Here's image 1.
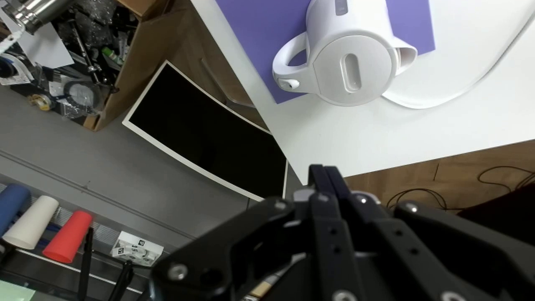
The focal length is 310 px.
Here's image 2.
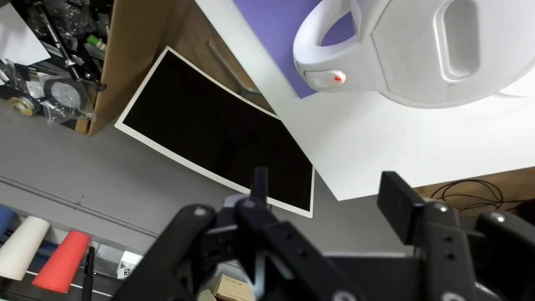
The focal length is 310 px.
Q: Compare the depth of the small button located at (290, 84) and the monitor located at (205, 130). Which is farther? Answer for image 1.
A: the monitor
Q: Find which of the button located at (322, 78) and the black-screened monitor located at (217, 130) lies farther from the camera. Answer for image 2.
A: the black-screened monitor
